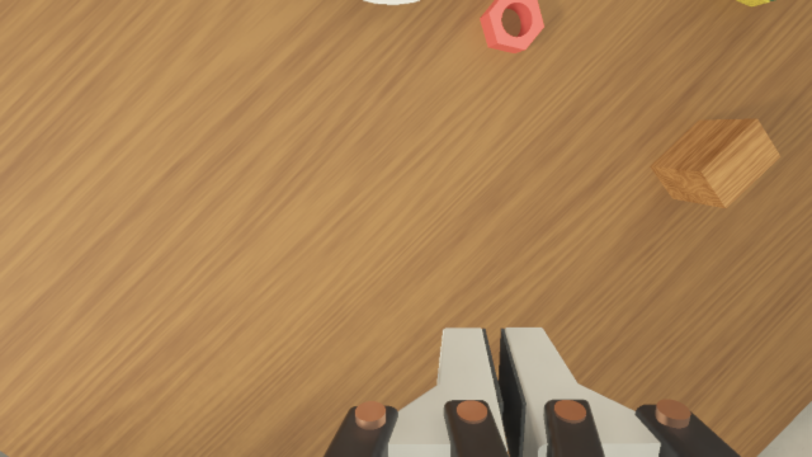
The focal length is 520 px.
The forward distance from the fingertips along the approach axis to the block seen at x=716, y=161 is 30.1 cm.
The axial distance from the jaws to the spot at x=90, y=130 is 26.6 cm.
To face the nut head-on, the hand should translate 6.8 cm right and 7.2 cm up.
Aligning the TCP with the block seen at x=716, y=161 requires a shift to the right.
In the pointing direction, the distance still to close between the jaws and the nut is 33.6 cm.
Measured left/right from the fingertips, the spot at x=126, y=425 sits 23.7 cm left.
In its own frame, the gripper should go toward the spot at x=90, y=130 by 23.9 cm left and 0.2 cm up.
